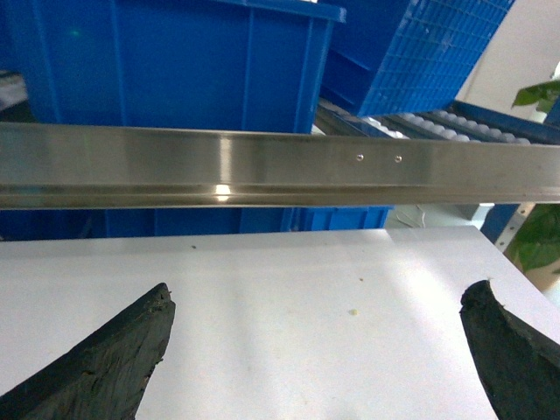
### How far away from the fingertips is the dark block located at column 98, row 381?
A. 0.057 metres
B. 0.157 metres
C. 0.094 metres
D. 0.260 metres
A

